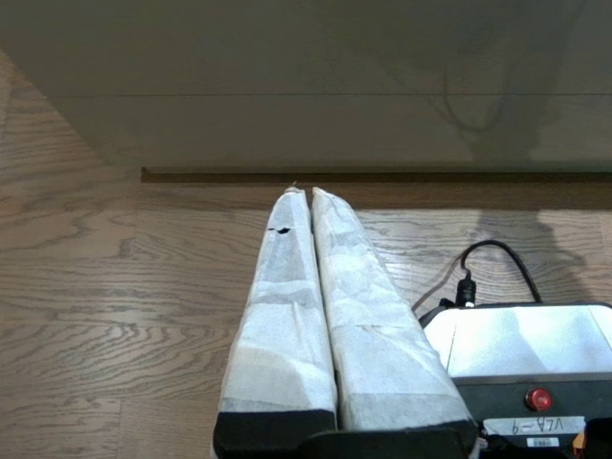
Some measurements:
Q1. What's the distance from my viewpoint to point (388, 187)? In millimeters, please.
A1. Its depth is about 979 millimeters.

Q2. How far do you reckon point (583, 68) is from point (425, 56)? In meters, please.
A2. 0.204 meters

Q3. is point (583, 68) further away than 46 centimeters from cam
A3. yes

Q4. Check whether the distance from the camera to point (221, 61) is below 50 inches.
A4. yes

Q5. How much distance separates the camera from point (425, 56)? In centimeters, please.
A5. It's about 56.0 centimeters away.

